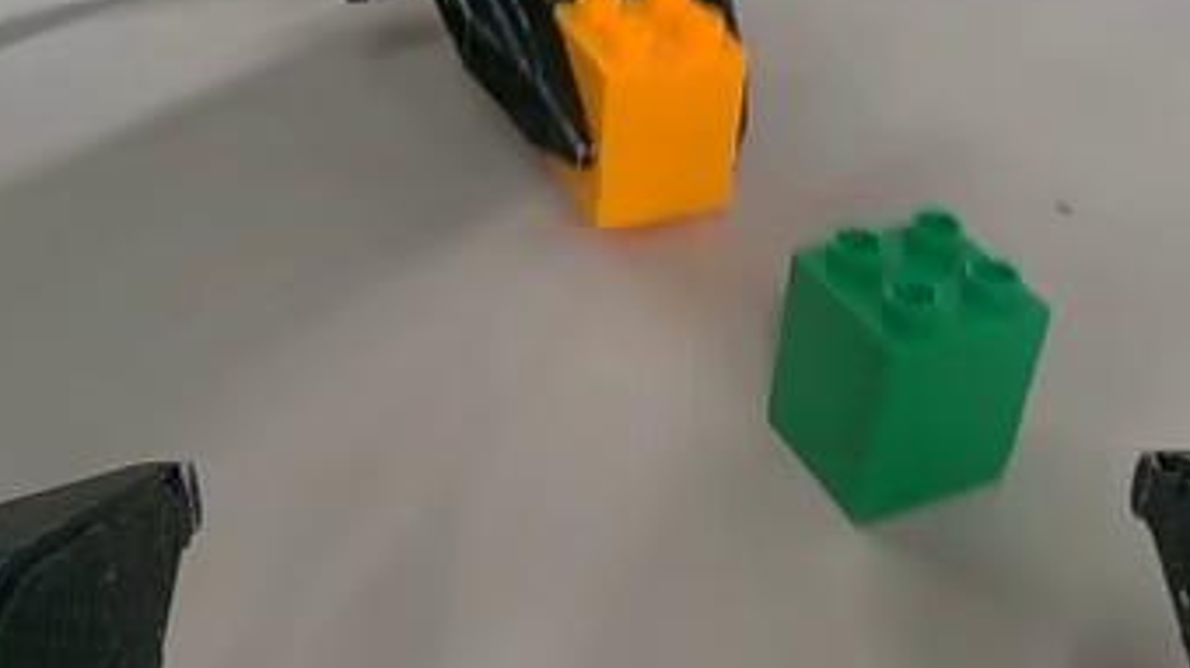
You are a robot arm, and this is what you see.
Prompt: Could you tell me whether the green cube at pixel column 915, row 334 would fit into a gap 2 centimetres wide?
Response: no

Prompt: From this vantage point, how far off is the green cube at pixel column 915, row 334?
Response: Somewhere near 21.7 centimetres.

